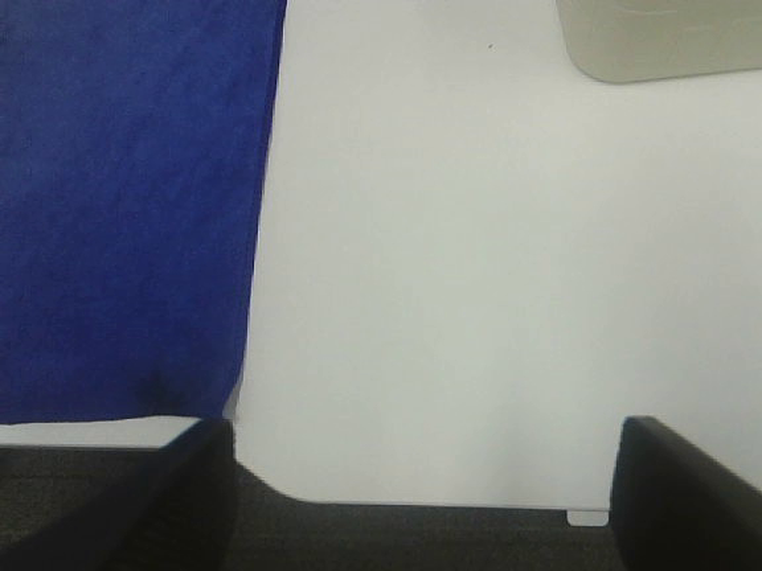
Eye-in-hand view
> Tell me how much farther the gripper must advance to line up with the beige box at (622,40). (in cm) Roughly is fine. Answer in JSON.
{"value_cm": 28}
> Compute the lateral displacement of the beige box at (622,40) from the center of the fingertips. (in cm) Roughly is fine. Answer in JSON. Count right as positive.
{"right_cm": 11}
